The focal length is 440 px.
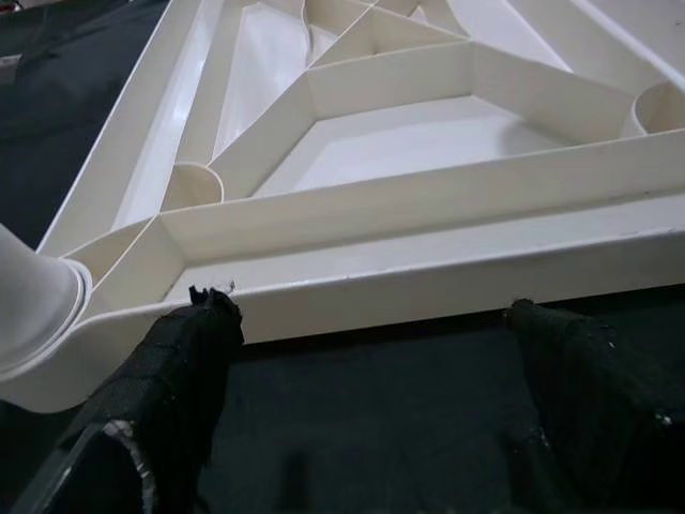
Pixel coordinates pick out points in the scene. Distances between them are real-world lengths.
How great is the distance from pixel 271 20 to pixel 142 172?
0.210 metres

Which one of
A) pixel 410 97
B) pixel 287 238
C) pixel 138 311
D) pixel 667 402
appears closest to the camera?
pixel 667 402

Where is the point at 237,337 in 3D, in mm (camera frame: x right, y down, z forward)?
(-25, 19, 101)

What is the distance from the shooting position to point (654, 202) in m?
0.169

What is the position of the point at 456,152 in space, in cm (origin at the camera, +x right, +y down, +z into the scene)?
(5.8, -5.3, 22.3)

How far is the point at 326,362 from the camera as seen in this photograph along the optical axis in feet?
0.534

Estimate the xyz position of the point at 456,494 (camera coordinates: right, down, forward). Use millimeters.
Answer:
(34, 71, 129)

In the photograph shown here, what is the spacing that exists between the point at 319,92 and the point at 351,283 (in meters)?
0.152

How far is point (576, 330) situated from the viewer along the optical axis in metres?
0.078

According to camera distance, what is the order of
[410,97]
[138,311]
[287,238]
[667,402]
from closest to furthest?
[667,402] → [138,311] → [287,238] → [410,97]

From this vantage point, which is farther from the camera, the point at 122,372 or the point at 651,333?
the point at 651,333

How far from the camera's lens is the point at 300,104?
245mm

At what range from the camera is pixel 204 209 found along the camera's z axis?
17.9cm

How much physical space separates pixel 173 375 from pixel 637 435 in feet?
0.225

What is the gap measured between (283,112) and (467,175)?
0.380 ft

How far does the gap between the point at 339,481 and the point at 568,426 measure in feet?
0.272

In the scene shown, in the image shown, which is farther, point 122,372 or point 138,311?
point 138,311

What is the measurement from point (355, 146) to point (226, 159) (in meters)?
0.071

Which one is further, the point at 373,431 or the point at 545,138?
the point at 545,138

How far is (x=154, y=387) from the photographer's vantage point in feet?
0.208

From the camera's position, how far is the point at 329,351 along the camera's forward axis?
166 mm

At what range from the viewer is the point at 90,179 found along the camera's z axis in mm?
213

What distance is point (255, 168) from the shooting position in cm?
22.4
